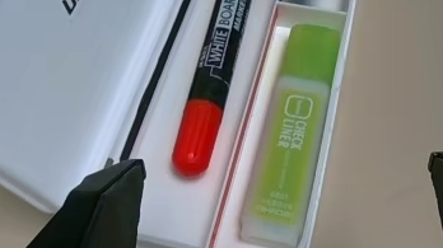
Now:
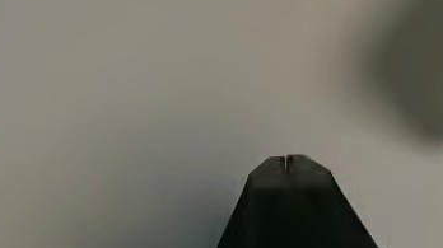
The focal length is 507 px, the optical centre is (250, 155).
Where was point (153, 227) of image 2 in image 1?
out of view
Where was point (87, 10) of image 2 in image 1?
out of view
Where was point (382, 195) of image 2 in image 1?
out of view
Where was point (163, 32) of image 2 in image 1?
out of view
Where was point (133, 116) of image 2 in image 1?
out of view
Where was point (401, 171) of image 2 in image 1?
out of view
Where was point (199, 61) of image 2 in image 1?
out of view
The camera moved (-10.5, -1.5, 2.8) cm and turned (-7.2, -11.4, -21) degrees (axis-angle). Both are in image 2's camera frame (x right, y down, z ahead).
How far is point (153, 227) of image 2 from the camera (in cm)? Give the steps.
In image 1: out of view, so can't triangulate
Depth by eye ≈ 18.5 cm
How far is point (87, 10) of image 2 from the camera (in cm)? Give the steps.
In image 1: out of view, so can't triangulate
Depth by eye ≈ 22.0 cm
